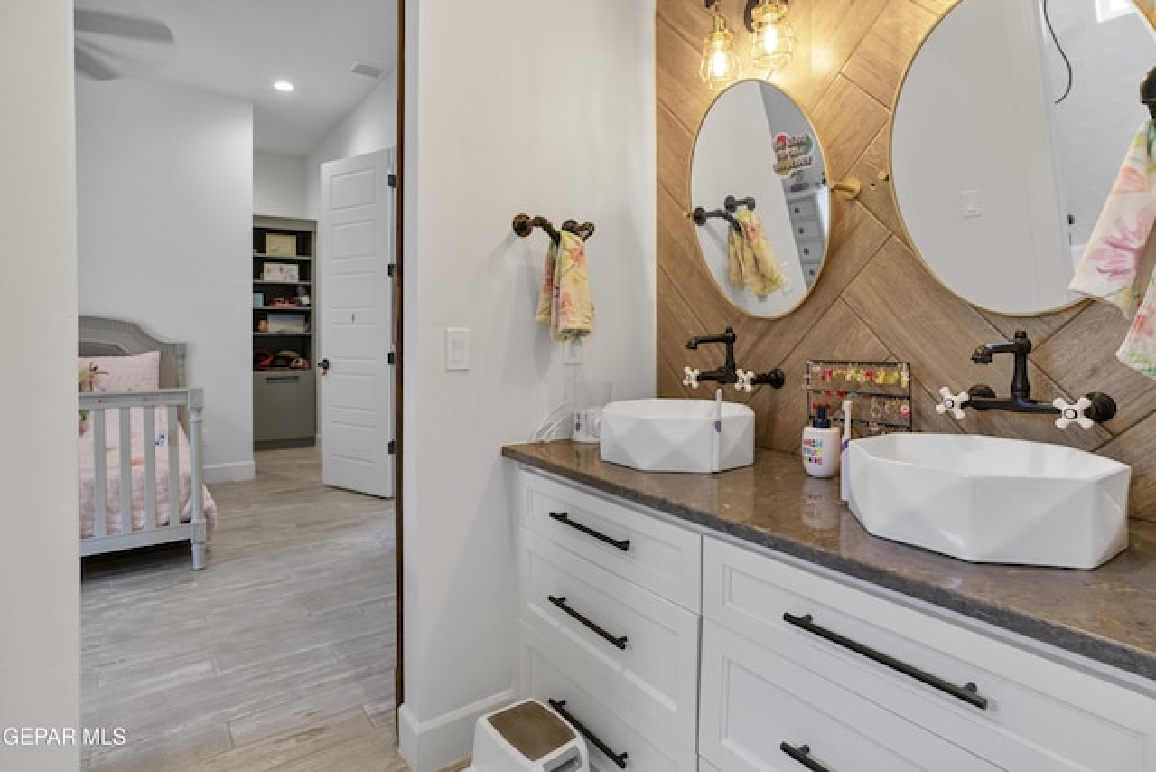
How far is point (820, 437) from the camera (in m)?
1.41
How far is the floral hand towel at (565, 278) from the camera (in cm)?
174.8
